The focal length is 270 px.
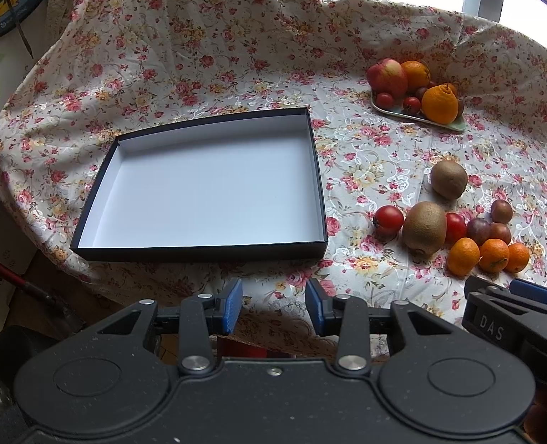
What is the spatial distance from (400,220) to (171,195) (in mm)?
293

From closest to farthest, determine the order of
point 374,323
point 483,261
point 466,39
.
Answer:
point 374,323
point 483,261
point 466,39

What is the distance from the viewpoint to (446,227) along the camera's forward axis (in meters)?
0.25

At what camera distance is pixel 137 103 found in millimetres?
425

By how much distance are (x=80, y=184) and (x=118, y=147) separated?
0.10m

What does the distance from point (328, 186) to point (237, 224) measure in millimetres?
122

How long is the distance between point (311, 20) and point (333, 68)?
0.12 metres

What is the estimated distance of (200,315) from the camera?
8.6cm

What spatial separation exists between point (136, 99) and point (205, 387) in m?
0.52

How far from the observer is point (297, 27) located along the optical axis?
1.417 ft

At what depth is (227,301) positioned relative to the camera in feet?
0.36

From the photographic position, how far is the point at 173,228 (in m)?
0.32

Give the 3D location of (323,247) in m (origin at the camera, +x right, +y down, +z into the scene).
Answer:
(0.048, 0.025, 0.254)

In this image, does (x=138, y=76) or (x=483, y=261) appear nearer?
(x=483, y=261)

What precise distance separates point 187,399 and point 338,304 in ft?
0.23

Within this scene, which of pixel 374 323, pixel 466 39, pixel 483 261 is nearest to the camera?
pixel 374 323

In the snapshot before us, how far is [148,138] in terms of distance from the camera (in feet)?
1.27

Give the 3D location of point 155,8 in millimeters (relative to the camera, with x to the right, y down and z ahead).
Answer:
(-227, -410, 348)

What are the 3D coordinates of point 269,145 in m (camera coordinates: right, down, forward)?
(-0.006, -0.109, 0.373)

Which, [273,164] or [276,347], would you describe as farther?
[273,164]

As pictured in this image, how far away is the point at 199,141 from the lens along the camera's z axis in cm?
39.4

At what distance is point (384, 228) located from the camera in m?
0.27
